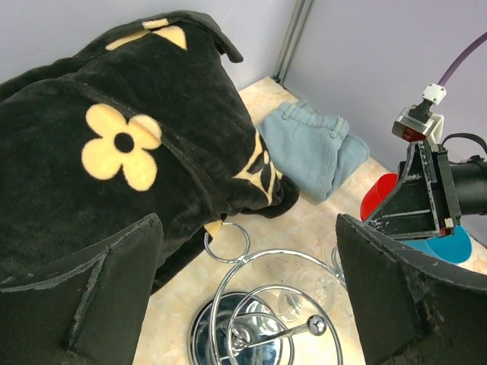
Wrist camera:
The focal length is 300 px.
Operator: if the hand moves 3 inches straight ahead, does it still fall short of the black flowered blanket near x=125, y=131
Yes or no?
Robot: yes
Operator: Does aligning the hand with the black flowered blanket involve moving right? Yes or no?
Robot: no
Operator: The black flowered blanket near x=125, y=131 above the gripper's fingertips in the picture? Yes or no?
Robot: yes
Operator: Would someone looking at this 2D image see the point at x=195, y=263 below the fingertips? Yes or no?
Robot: yes
